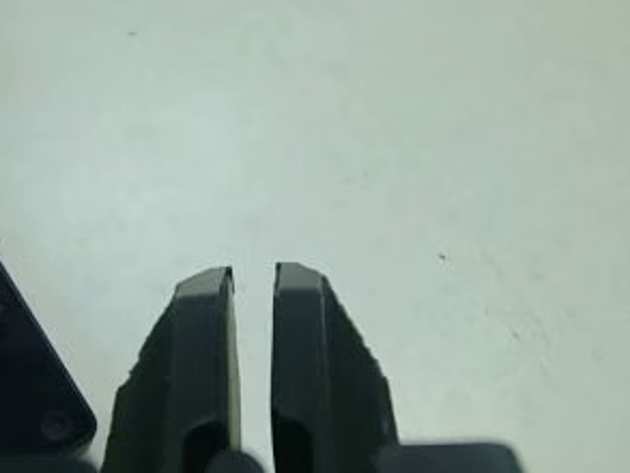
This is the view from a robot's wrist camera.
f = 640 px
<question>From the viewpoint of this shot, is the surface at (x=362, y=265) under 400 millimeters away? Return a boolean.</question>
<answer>true</answer>
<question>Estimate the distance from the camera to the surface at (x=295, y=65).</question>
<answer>268 millimeters</answer>
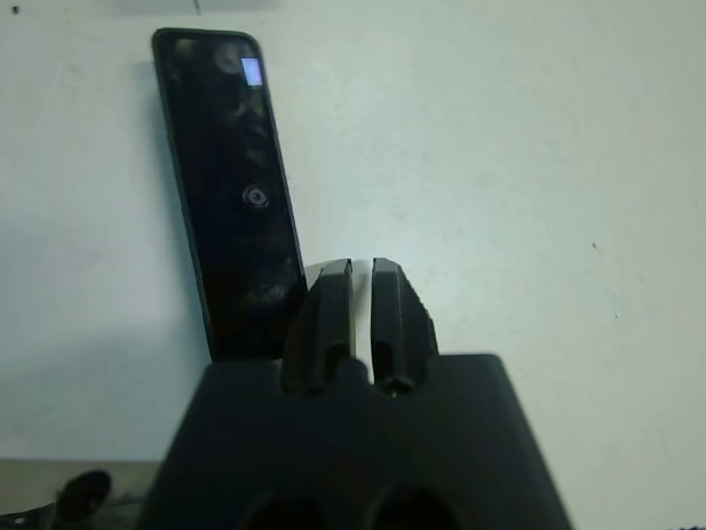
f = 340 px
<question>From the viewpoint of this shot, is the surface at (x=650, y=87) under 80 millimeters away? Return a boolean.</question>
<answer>false</answer>
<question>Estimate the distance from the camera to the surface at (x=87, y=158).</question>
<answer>95 millimeters</answer>
